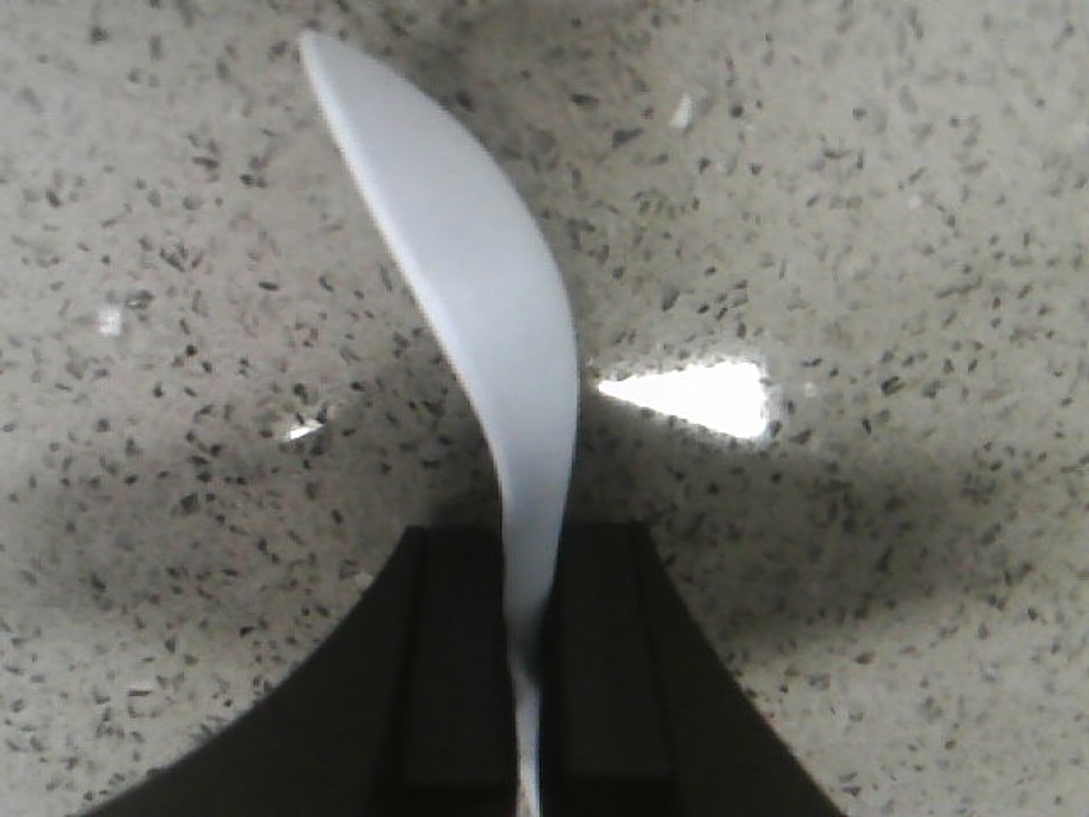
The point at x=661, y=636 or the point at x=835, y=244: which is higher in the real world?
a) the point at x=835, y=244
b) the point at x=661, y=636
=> b
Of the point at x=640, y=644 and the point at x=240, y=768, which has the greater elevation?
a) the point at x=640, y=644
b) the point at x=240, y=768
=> b
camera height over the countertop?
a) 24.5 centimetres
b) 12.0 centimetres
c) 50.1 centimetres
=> b
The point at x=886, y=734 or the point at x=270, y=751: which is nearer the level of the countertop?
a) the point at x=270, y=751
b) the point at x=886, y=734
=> b
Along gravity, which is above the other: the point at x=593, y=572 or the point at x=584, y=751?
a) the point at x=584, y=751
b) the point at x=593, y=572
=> a
